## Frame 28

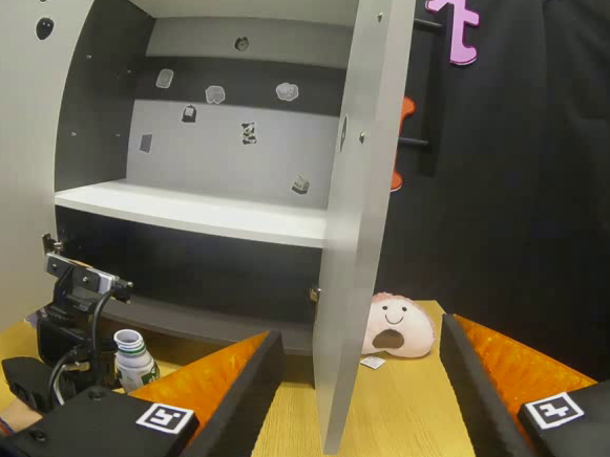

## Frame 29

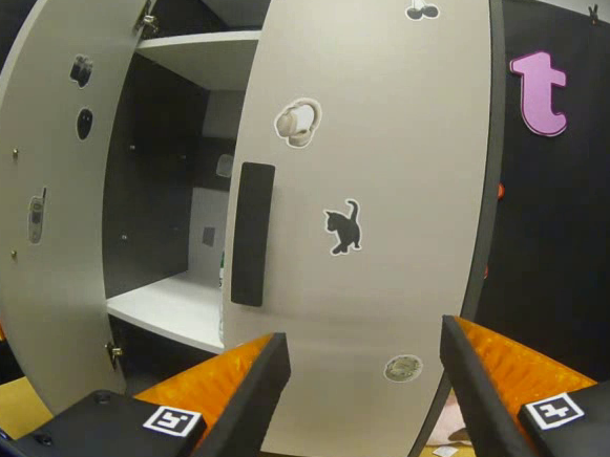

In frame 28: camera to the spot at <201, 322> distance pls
Approx. 21.7 in.
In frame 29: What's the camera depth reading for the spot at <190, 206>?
Approx. 25.2 in.
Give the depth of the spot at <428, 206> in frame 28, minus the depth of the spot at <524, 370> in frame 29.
29.6 in.
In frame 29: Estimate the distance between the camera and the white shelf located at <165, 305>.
Approx. 18.6 in.
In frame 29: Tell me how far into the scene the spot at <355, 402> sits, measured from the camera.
Approx. 13.0 in.
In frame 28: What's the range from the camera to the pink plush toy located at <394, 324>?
Approx. 25.6 in.
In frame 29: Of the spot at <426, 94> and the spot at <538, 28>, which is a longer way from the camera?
The spot at <538, 28>.
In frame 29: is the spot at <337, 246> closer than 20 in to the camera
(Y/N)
Y.
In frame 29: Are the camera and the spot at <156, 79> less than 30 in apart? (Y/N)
Y.
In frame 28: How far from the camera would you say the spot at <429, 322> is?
Approx. 26.1 in.
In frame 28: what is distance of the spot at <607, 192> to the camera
Approx. 24.5 in.
